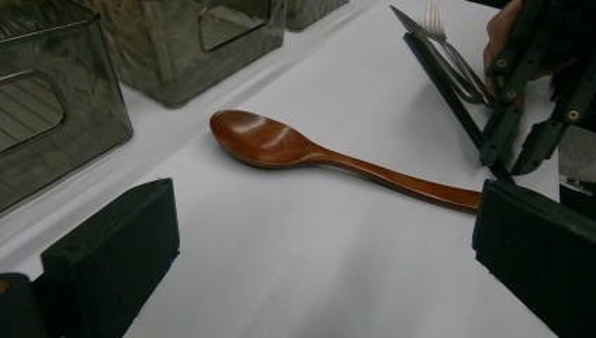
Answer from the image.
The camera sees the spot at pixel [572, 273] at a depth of 0.061m.
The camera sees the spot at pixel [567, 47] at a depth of 0.203m.
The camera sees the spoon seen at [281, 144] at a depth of 0.197m.
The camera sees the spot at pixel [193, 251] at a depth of 0.155m.
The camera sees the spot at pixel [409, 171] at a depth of 0.212m.
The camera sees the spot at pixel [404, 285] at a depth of 0.155m.
